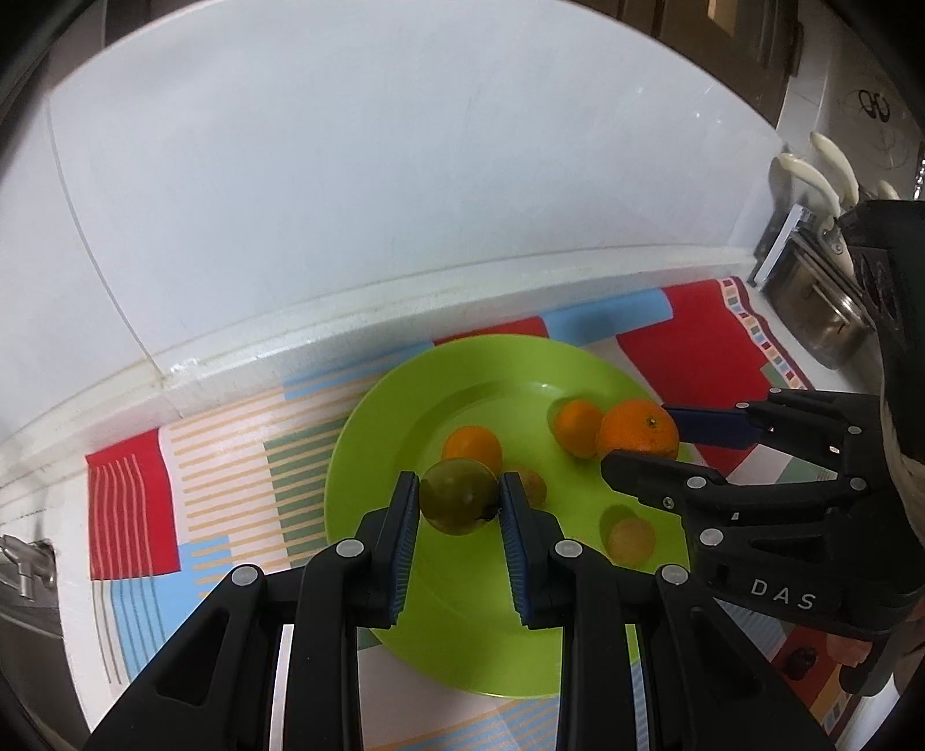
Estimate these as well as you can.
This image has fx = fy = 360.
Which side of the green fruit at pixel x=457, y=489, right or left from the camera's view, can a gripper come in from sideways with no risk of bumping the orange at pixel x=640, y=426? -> left
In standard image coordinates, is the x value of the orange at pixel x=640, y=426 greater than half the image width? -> yes
